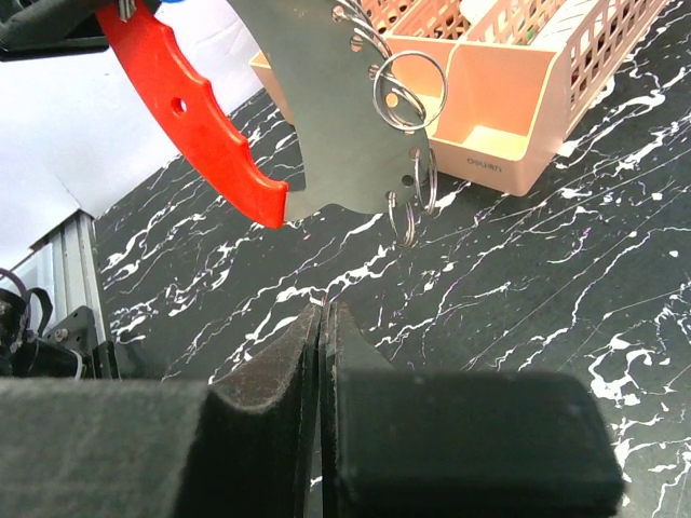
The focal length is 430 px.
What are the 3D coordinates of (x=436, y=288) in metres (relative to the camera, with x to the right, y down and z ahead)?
(0.070, 0.020, 0.330)

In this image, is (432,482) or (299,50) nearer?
(432,482)

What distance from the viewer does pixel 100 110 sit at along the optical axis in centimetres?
56.3

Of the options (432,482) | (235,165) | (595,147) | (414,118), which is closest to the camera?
(432,482)

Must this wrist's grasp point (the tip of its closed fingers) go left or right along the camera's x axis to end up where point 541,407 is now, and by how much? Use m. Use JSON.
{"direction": "right", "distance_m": 0.023}

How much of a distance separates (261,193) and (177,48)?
5.9 centimetres

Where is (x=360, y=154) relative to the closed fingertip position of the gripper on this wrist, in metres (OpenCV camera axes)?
(0.013, -0.055, 0.001)

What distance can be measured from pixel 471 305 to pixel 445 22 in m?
0.307

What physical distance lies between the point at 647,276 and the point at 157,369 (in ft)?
1.340

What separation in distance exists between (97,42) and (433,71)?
0.291 meters

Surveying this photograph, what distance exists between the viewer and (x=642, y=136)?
0.329 meters

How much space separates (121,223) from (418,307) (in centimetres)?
45.0

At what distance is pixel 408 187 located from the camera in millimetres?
149

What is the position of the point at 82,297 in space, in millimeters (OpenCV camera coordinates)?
(-327, 43, 521)

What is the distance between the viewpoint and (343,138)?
15.0 centimetres

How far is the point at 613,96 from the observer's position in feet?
1.184

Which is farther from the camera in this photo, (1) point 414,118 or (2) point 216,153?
(2) point 216,153

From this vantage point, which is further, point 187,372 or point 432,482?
point 187,372

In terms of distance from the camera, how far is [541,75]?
311 millimetres

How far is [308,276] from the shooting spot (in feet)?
1.275

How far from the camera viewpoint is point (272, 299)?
0.391m

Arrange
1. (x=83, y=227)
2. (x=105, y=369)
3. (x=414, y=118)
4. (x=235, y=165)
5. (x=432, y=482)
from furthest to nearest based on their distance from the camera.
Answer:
(x=83, y=227) → (x=105, y=369) → (x=235, y=165) → (x=414, y=118) → (x=432, y=482)

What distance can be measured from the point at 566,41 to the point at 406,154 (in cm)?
23.0

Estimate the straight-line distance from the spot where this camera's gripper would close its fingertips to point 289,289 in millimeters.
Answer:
244

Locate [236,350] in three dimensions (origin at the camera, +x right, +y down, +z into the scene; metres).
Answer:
(-0.097, 0.077, 0.376)

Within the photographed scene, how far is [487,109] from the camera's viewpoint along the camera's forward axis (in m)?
0.378

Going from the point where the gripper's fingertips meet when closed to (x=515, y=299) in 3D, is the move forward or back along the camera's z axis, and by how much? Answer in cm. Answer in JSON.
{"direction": "forward", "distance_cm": 15.1}
